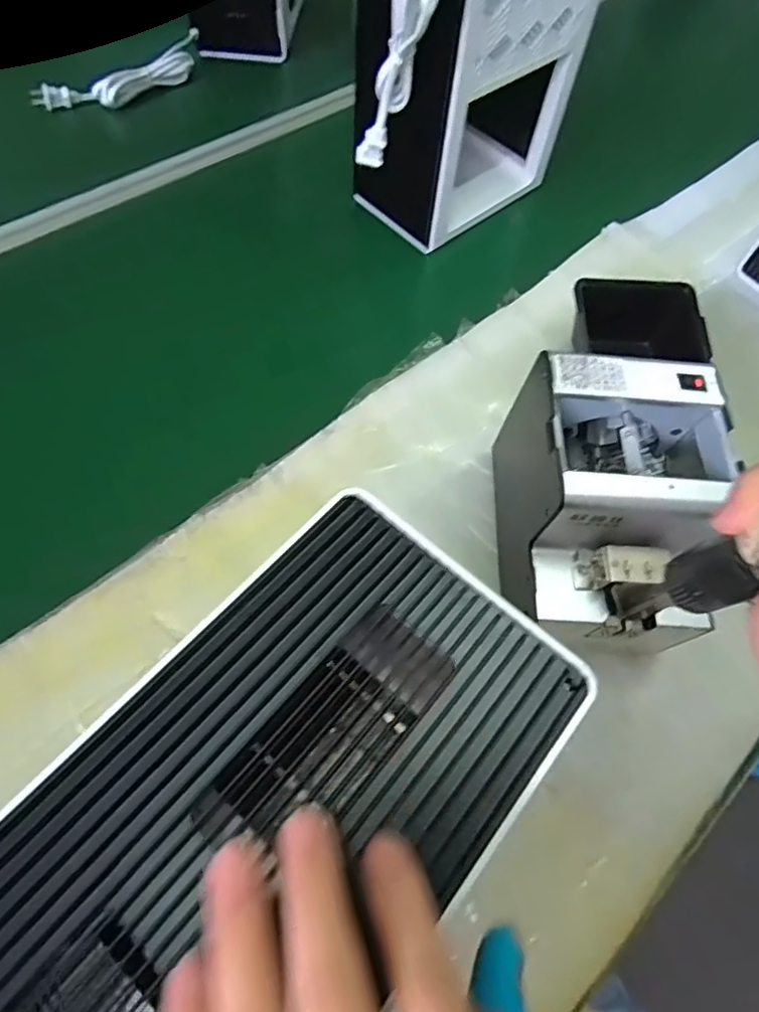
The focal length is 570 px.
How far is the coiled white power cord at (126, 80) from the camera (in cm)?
78.2
